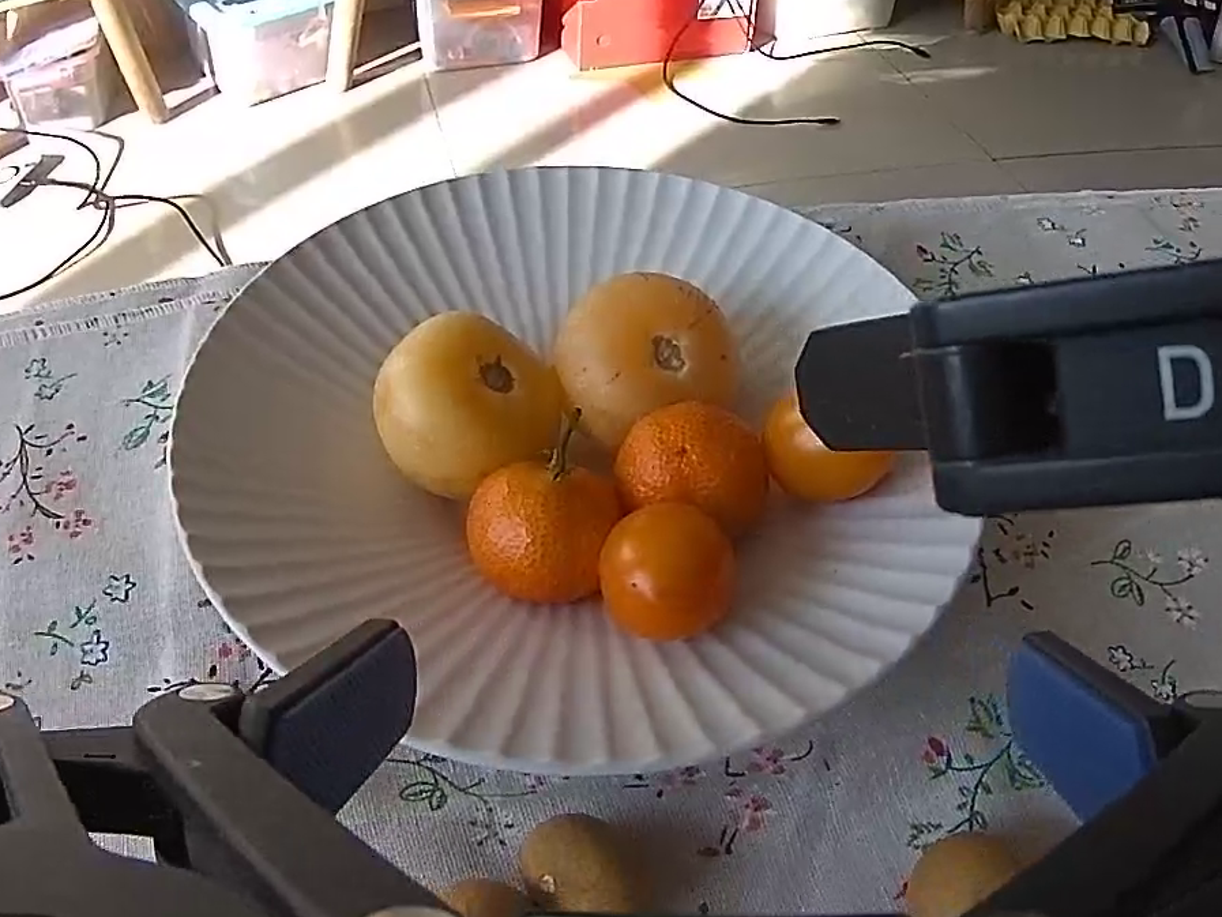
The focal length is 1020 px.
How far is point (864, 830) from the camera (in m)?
0.211
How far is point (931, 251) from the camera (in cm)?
37.9
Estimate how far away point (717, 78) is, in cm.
115.8
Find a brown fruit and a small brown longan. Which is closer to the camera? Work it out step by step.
Brown fruit: at (640, 342), depth ≈ 25.9 cm
Small brown longan: at (579, 865), depth ≈ 18.2 cm
Depths: 18.2 < 25.9
Closer: small brown longan
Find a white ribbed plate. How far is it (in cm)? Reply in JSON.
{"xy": [307, 540], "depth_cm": 22.4}
